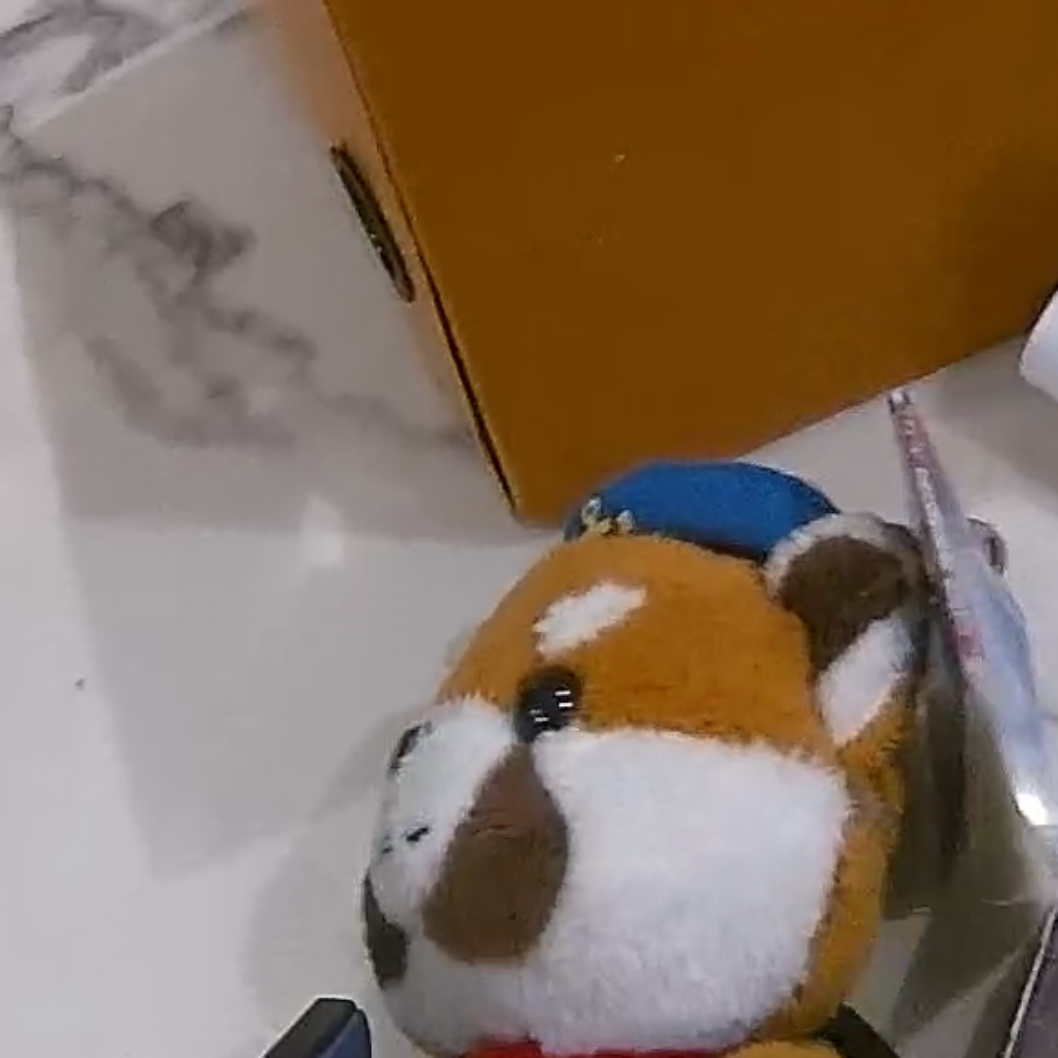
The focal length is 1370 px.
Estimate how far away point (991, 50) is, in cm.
15.3
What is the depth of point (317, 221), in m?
0.250
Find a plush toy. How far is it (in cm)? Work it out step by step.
Location: (641, 811)
Opposite edges: (365, 879), (870, 938)
Span in the image = √((870 − 365)² + (938 − 879)²) = 508 px
Actual span ≈ 4.7 cm
Distance = focal length × actual span / span in the image = 1370 × 4.7 / 508 = 12.7 cm
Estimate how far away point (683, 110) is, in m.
0.145
